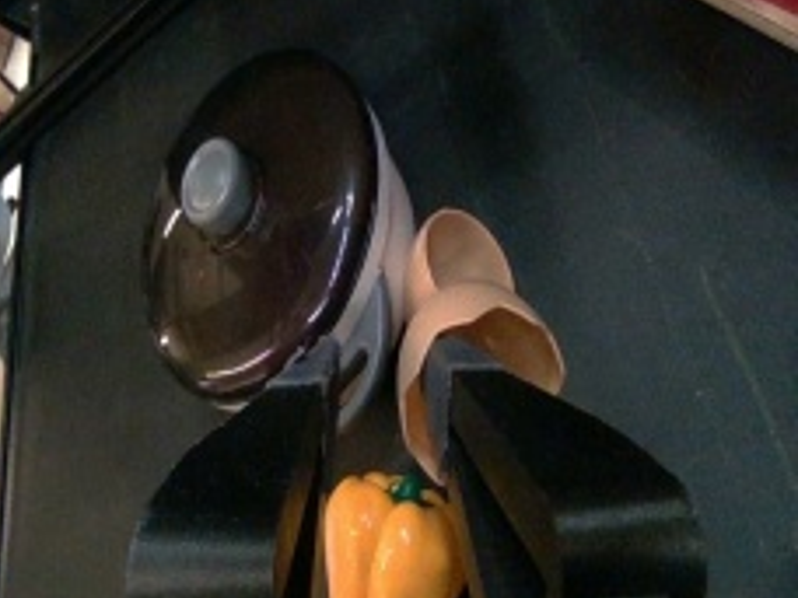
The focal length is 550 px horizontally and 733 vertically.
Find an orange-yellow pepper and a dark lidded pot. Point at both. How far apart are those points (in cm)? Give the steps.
Orange-yellow pepper: at (393, 582), depth ≈ 17.8 cm
Dark lidded pot: at (257, 260), depth ≈ 20.1 cm
Offset across the image ≈ 9.3 cm
Depth offset = 20.1 − 17.8 = 2.3 cm
Distance = √(offset across the image² + depth offset²) = √(9.3² + 2.3²) = 9.6 cm
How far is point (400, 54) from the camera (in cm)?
29.6
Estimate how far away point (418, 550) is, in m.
0.177
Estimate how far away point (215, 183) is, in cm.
19.8
